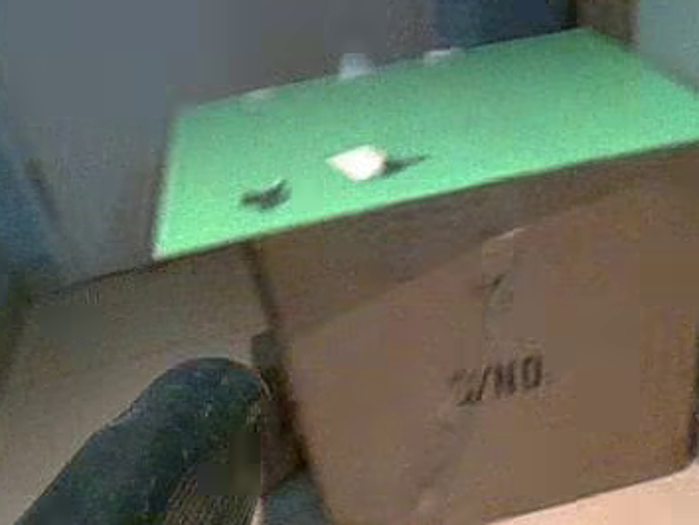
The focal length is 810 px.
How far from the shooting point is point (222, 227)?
2.538 ft

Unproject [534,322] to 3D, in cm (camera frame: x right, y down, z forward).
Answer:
(20.0, 6.5, 85.0)

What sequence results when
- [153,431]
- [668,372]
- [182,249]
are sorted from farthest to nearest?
[668,372], [182,249], [153,431]

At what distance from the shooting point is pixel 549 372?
0.886 meters

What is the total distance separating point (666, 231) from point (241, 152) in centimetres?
47.2

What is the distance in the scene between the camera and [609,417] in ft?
3.062

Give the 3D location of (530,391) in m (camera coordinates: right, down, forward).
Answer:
(0.207, 0.149, 0.897)

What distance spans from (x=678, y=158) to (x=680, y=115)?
61 mm

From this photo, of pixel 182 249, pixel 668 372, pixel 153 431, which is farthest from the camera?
pixel 668 372

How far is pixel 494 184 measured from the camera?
76.9cm

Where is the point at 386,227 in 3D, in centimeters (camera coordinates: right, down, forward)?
(3.6, -3.2, 77.8)

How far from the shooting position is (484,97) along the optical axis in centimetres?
95.2

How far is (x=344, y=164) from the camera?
2.754ft

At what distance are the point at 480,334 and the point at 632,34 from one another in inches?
17.25

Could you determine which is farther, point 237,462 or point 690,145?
point 690,145

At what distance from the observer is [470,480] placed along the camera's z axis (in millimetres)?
955

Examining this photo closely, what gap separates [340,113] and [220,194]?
0.219 metres

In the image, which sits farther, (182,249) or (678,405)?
(678,405)

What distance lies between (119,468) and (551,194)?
747mm

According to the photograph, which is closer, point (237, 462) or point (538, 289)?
point (237, 462)

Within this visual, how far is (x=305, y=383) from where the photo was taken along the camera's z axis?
2.814ft

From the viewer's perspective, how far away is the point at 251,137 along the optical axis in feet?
3.166

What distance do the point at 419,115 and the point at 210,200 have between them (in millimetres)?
264
